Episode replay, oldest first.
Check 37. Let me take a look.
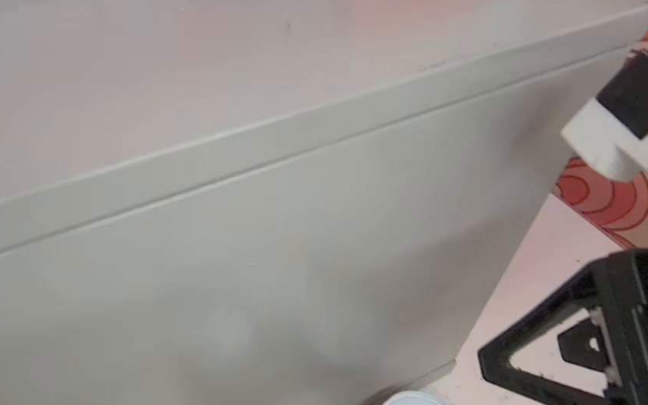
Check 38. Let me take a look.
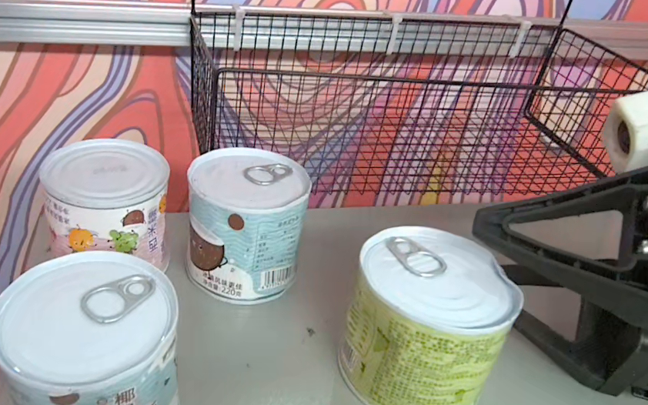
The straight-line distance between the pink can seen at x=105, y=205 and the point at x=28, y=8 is 10 inches.
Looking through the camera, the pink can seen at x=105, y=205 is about 10 inches away.
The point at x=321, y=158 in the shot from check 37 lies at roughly 9 inches from the camera.
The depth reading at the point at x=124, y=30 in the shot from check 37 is 9 inches.
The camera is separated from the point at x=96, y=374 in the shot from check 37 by 9 inches.
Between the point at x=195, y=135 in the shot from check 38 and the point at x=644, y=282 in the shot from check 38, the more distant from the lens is the point at x=195, y=135 in the shot from check 38.
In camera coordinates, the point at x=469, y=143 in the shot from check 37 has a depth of 11 inches.
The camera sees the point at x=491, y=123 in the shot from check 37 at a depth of 11 inches.
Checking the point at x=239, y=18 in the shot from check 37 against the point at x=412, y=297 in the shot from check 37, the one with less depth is the point at x=239, y=18 in the shot from check 37.
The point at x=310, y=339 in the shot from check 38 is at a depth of 12 inches.
